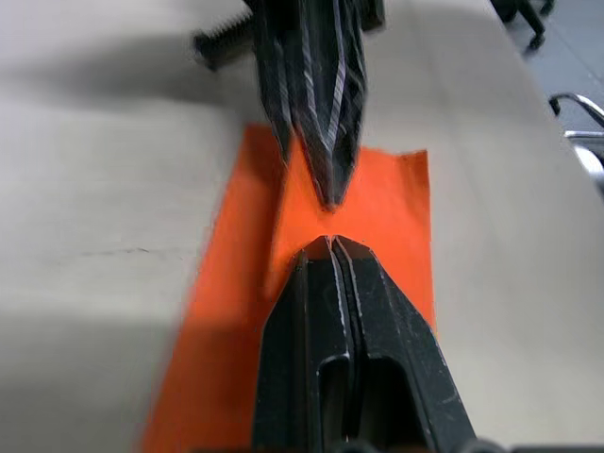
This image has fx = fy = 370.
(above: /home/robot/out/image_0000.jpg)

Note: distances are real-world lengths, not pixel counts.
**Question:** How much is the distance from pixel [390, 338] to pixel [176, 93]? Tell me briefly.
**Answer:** I get 5.3 in.

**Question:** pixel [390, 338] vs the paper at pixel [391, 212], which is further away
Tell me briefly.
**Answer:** That would be the paper at pixel [391, 212].

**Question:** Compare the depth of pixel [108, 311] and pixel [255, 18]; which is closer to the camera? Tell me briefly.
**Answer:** Pixel [108, 311], it seems.

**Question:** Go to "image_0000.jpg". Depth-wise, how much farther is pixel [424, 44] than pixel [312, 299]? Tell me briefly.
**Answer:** I'd say 5.4 in.

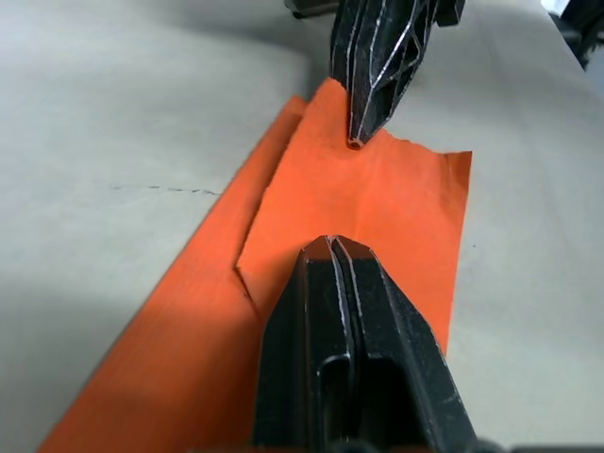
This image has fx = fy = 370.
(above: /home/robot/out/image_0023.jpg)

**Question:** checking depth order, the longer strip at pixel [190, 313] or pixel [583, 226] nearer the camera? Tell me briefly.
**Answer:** the longer strip at pixel [190, 313]

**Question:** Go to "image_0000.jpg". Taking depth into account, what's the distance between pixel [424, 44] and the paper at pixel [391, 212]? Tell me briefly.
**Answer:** My estimate is 5.3 in.

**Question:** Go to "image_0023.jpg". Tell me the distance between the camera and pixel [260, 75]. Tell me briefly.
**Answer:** About 5.6 in.

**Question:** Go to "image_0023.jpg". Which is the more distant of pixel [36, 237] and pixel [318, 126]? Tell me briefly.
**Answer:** The more distant is pixel [318, 126].

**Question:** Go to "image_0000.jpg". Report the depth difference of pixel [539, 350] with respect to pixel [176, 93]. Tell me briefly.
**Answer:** -1.8 in, approximately.

